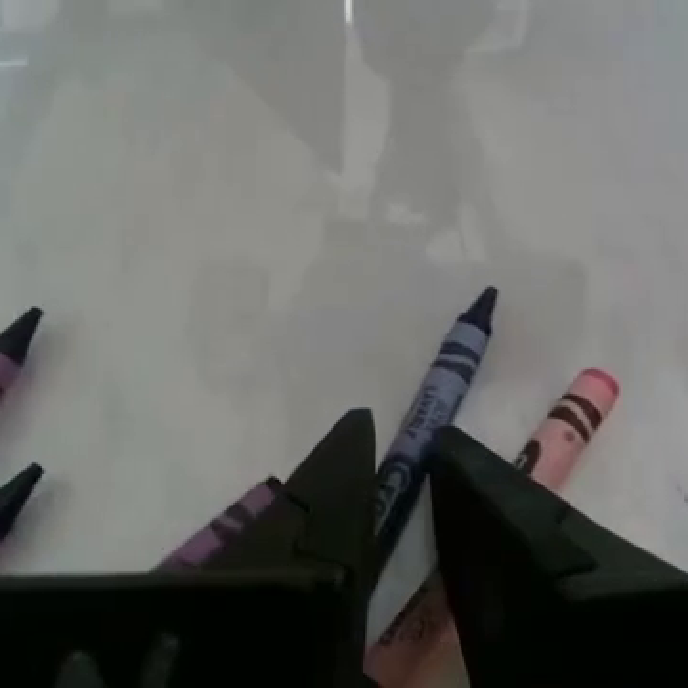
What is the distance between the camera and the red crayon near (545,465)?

I'd estimate 114 millimeters.

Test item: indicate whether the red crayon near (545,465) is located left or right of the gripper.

From what I can see, right.

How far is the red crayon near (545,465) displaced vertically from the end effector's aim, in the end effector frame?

5 millimeters down in the wrist view.

